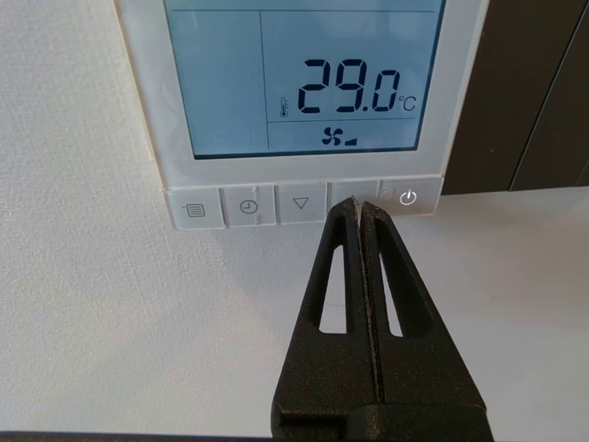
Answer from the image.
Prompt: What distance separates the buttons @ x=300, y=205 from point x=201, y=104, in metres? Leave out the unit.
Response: 0.042

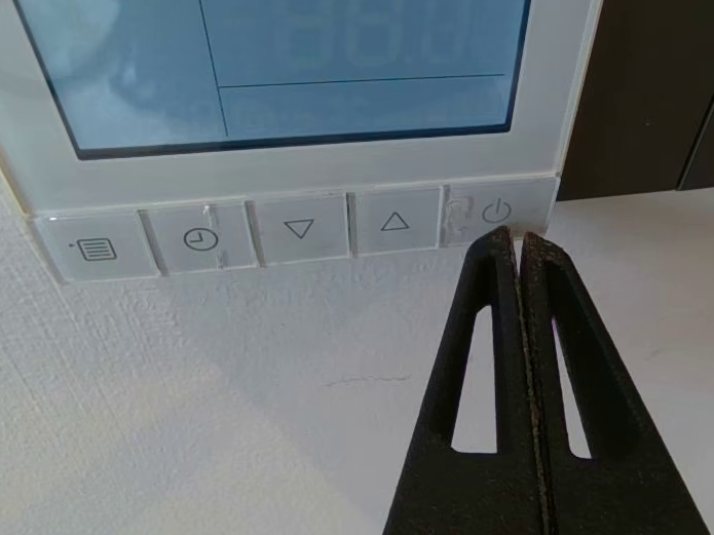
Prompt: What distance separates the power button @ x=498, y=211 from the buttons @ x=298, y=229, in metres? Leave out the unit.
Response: 0.035

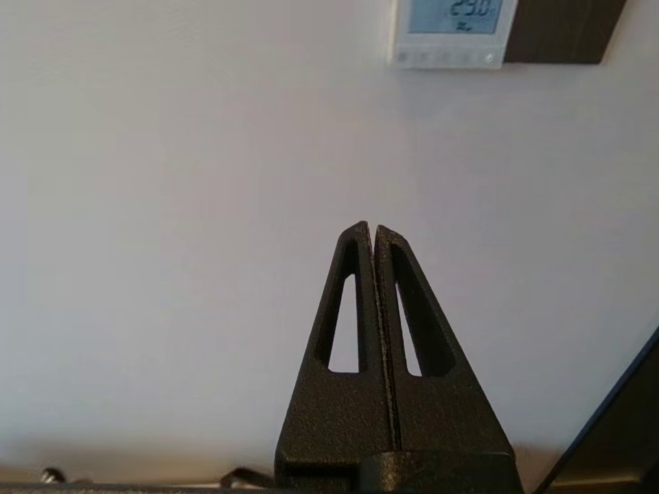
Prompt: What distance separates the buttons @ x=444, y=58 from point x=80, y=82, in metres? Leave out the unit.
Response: 0.287

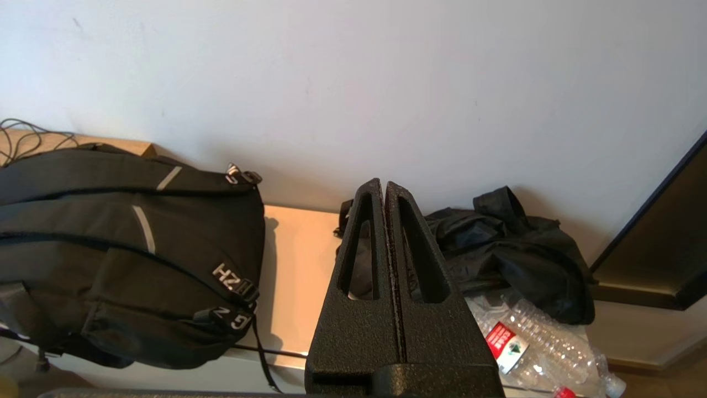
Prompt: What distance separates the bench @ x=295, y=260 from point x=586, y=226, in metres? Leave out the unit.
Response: 0.633

